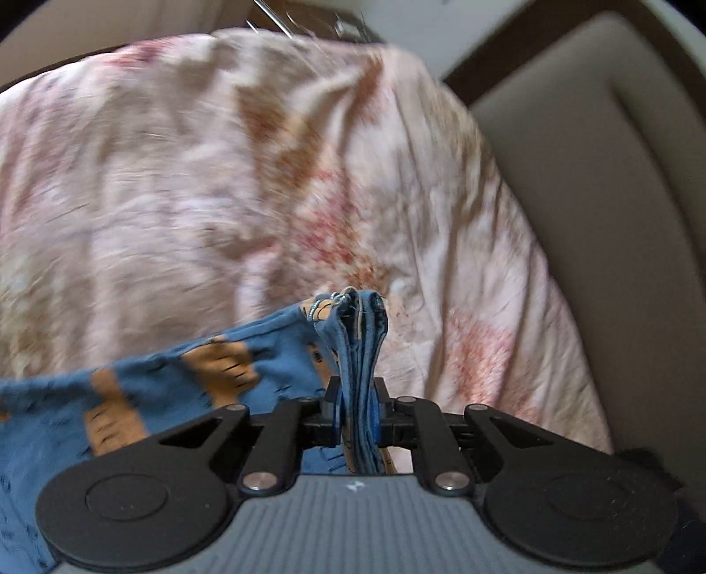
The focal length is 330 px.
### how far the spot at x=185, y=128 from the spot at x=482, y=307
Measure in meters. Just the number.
0.339

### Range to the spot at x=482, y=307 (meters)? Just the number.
0.345

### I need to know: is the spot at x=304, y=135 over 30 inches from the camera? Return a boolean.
False

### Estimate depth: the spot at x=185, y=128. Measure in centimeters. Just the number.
21.4

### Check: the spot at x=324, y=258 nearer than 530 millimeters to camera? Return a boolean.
True

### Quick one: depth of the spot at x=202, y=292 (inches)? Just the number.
7.9

